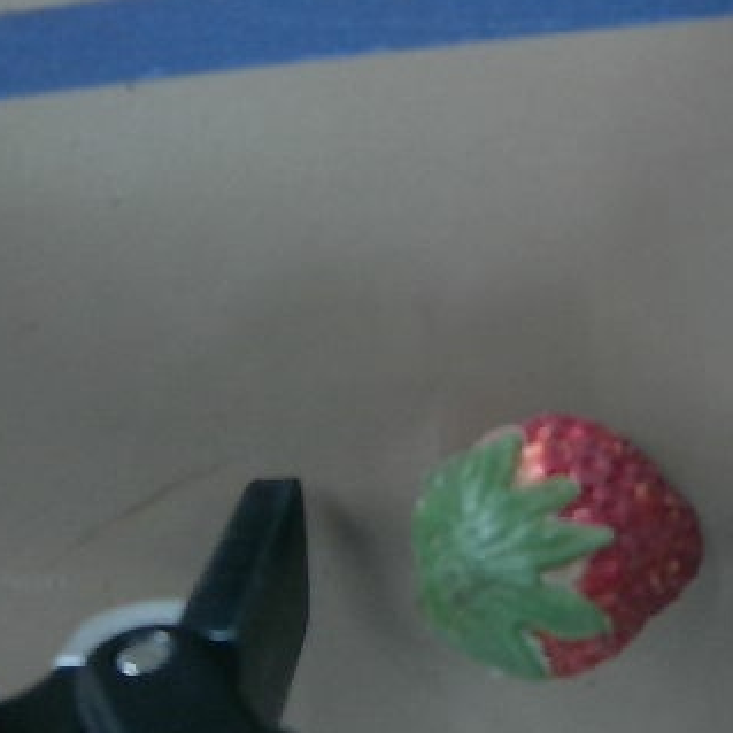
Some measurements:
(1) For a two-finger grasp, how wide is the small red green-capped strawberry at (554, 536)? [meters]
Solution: I'd estimate 0.035 meters.
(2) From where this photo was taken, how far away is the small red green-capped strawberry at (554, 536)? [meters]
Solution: 0.136 meters.
